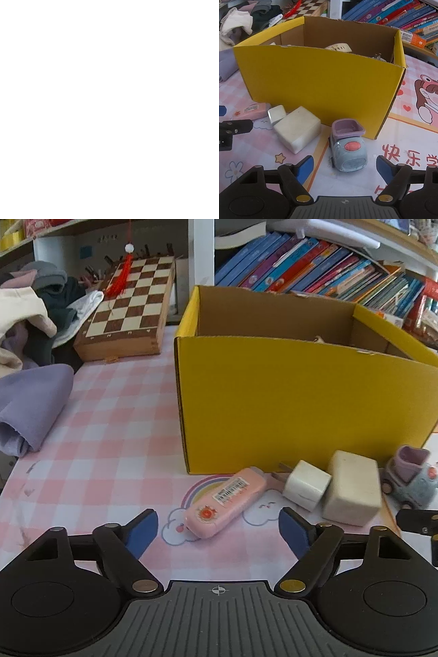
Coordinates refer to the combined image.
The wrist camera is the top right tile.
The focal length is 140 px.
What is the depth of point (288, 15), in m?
0.377
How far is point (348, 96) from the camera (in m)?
0.151
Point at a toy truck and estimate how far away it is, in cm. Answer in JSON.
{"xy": [348, 148], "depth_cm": 14.5}
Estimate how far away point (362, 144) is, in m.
0.152
